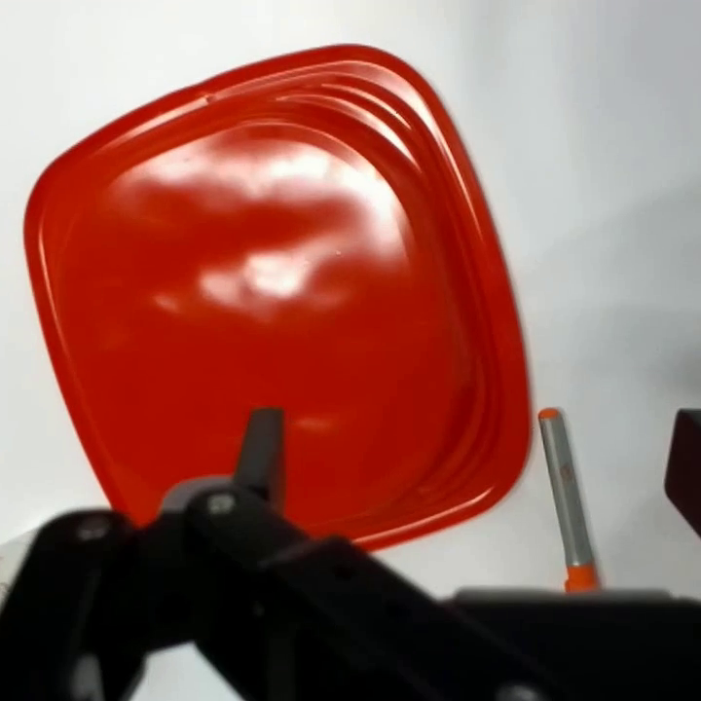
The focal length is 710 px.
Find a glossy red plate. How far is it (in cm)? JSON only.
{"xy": [268, 261], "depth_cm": 33.6}
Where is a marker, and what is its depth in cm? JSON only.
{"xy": [574, 536], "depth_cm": 33.9}
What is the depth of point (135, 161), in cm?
34.1
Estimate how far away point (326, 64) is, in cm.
32.2
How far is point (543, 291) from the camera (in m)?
0.33
